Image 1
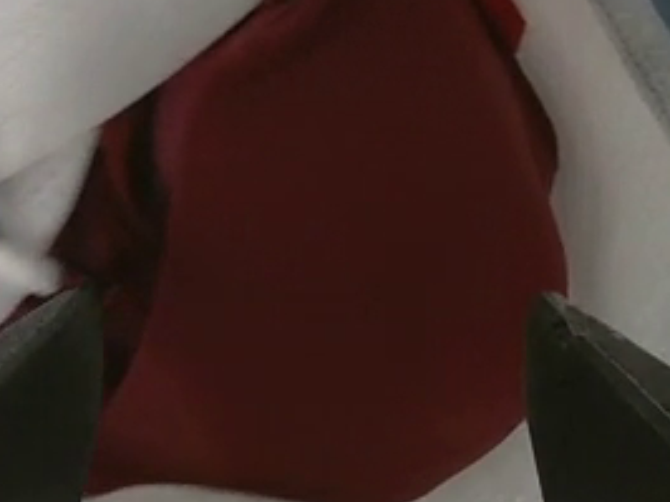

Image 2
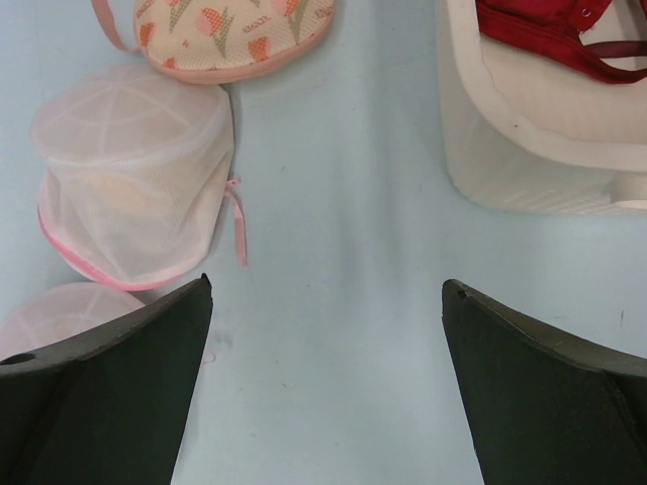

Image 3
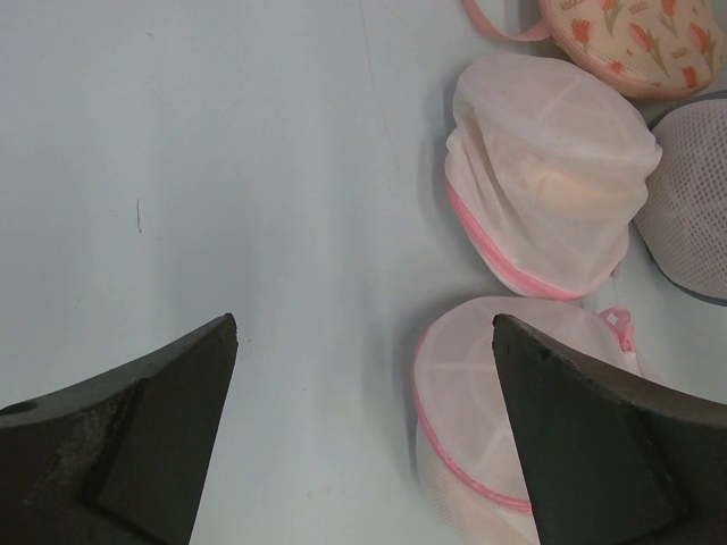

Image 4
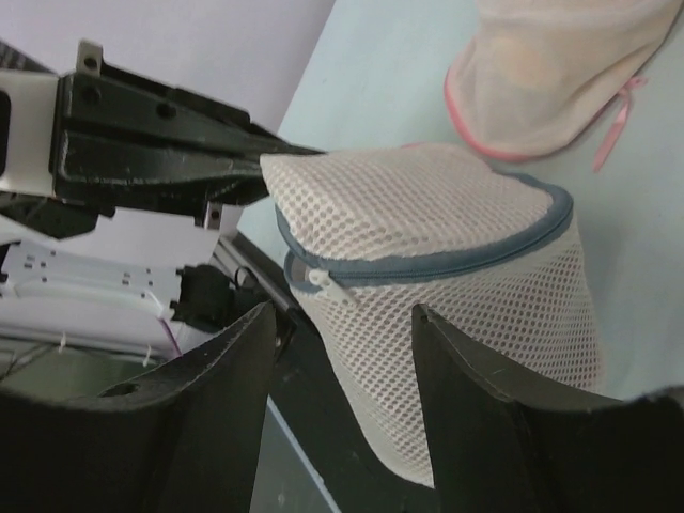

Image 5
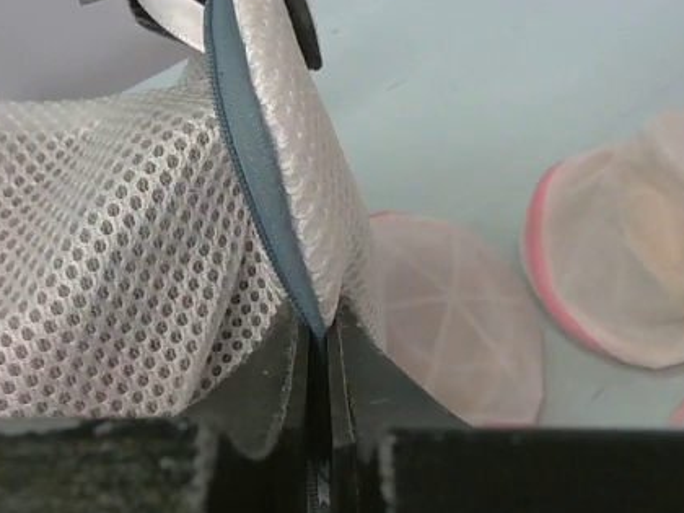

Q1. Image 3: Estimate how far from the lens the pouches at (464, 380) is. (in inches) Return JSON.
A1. {"answer_in": 11.3}

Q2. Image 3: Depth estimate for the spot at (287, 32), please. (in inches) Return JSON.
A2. {"answer_in": 14.2}

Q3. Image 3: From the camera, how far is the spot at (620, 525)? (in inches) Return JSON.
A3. {"answer_in": 3.1}

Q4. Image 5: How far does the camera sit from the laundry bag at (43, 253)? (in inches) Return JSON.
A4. {"answer_in": 5.5}

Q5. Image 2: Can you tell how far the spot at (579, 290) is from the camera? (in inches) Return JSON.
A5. {"answer_in": 11.6}

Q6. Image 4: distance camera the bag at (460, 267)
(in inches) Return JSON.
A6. {"answer_in": 6.5}

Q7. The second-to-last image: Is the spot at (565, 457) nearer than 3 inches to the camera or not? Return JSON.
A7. {"answer": true}

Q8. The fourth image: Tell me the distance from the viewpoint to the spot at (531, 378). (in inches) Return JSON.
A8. {"answer_in": 3.1}

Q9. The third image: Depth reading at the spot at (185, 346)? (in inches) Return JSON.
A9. {"answer_in": 4.4}

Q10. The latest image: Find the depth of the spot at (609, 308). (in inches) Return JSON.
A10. {"answer_in": 15.8}

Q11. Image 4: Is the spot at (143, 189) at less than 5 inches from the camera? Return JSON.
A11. {"answer": false}

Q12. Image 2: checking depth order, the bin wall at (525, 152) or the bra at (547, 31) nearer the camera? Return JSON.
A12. {"answer": "bin wall"}

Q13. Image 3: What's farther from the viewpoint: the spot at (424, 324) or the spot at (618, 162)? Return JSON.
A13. {"answer": "spot at (424, 324)"}

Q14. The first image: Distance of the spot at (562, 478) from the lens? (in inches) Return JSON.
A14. {"answer_in": 5.1}

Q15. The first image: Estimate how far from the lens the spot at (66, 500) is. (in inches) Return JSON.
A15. {"answer_in": 5.2}

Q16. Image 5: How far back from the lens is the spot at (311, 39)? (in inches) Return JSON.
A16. {"answer_in": 6.0}

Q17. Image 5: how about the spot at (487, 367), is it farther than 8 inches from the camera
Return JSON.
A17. {"answer": true}

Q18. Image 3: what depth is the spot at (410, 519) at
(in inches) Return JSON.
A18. {"answer_in": 13.4}

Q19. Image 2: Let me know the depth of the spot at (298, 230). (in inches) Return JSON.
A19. {"answer_in": 13.5}

